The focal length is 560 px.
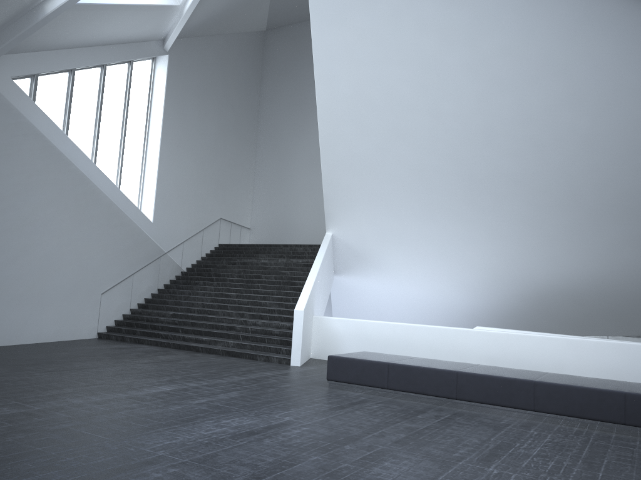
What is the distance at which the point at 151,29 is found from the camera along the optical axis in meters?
16.9

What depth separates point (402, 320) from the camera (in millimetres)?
19905

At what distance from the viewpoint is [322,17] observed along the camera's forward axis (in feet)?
41.2

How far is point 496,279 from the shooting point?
1556 centimetres

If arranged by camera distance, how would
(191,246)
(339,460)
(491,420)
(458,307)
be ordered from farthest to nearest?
(191,246)
(458,307)
(491,420)
(339,460)

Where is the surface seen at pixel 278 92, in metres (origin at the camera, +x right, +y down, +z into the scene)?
(-2.03, -7.18, 27.02)

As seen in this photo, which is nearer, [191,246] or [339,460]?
[339,460]

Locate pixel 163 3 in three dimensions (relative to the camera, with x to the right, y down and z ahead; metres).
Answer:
(-4.36, -6.59, 15.44)

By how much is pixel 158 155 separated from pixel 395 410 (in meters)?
13.7

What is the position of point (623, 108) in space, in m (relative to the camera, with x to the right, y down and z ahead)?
(5.61, -2.44, 10.27)

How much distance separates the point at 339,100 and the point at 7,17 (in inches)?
290

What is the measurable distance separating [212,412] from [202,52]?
1753cm

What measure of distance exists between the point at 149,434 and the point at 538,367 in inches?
334

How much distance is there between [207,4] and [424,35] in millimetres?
9071

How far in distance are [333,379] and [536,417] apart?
10.9ft

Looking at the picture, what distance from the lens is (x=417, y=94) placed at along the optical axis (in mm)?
12617

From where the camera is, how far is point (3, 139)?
12.5m

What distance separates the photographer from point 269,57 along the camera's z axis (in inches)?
1087

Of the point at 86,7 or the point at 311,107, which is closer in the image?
the point at 86,7

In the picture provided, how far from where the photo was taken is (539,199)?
1278 cm

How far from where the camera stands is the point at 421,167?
46.3 feet

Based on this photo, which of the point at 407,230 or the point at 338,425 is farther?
the point at 407,230

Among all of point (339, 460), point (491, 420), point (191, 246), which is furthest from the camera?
point (191, 246)
